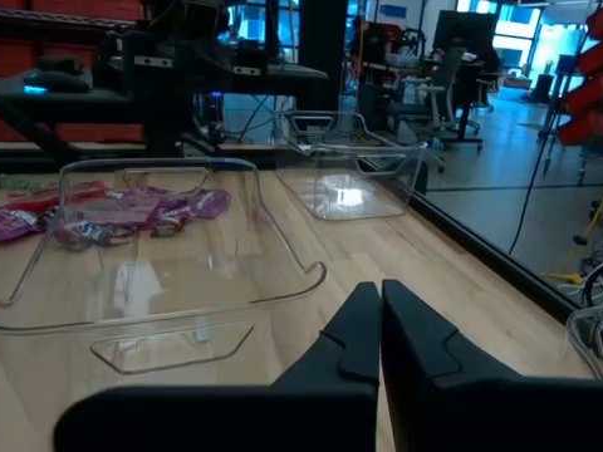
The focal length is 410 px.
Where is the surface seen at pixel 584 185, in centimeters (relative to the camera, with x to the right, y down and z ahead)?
(261.9, -37.8, 359.5)

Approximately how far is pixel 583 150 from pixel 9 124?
4543 mm

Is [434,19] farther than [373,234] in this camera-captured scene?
Yes

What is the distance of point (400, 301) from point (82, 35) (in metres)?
2.442

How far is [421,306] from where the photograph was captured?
0.282 feet

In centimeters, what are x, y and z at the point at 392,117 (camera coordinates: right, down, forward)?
(88.8, -105.3, 392.9)

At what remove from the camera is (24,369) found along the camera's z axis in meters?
0.295

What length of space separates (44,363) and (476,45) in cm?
423.9

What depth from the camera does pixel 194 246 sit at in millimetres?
469

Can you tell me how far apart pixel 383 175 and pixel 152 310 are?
1.238ft

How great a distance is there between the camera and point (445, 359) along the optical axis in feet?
0.206

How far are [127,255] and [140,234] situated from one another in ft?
0.169

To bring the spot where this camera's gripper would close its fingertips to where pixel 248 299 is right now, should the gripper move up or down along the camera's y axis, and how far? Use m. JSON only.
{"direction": "down", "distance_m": 0.049}

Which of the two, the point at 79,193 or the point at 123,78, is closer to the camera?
the point at 123,78

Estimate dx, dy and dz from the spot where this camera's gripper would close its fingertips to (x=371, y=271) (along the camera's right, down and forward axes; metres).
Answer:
(0.058, 0.031, 0.334)

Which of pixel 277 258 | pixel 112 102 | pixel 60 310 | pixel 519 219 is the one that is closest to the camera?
pixel 60 310

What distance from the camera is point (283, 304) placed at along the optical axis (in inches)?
14.94

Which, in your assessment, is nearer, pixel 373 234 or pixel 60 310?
pixel 60 310

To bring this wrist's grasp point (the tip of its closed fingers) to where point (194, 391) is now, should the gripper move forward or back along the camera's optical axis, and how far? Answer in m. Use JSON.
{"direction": "back", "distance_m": 0.071}

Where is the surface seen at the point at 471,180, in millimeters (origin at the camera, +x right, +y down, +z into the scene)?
(1522, -409, 3561)

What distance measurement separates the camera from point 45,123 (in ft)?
3.049

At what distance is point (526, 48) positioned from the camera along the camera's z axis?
4225 millimetres

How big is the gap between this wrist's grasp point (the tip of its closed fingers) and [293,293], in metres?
0.280

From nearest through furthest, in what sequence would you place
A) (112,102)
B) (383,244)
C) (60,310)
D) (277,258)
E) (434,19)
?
1. (60,310)
2. (277,258)
3. (383,244)
4. (112,102)
5. (434,19)

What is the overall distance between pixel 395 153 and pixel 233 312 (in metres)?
0.342

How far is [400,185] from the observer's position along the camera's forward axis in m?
0.606

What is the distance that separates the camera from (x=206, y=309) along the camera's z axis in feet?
1.182
